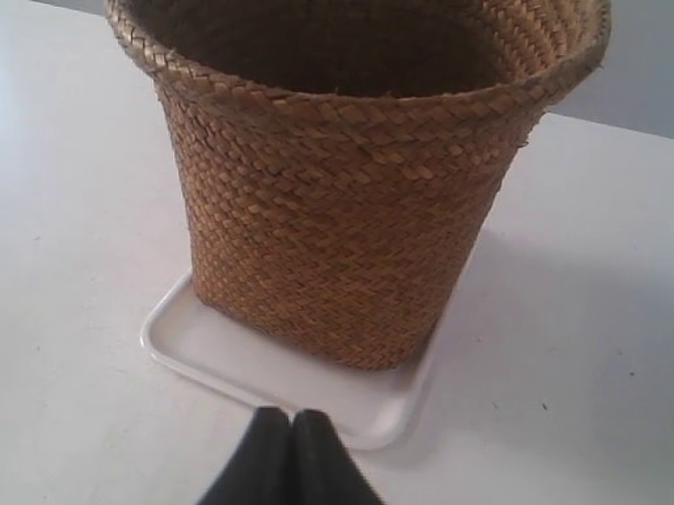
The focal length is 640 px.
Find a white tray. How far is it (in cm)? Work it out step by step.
Location: (237, 361)
Edge pixels: (144, 325), (417, 402)
Apparent size = sqrt((417 - 144)^2 + (402 - 325)^2) = 284 px
True size ≈ 19.8 cm
Distance from the camera = focal length * true size / apparent size = 640 * 19.8 / 284 = 44.6 cm
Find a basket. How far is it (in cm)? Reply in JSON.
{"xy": [349, 131], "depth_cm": 25.5}
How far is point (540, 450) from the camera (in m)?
0.405
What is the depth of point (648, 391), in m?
0.441
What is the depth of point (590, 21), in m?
0.307
